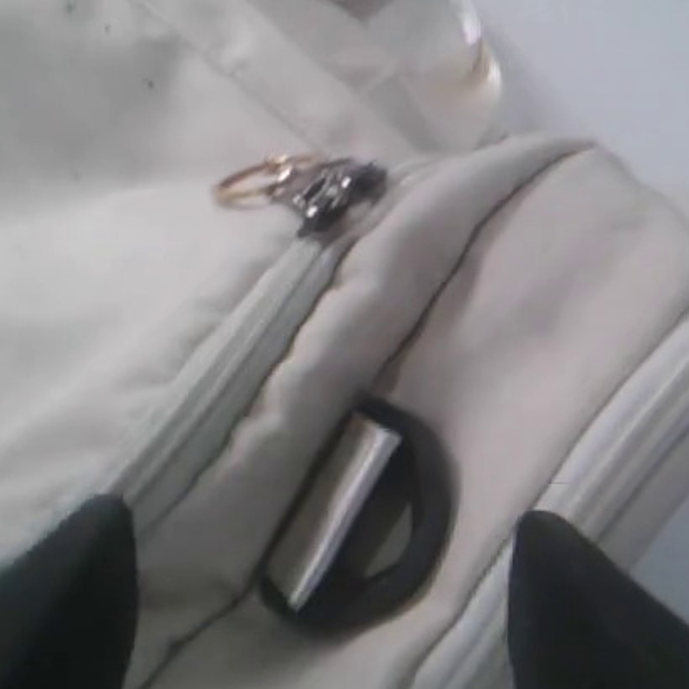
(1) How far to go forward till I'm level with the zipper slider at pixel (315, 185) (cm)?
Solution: roughly 7.0 cm
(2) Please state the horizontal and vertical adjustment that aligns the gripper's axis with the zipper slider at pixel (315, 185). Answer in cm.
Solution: left 0.2 cm and up 4.7 cm
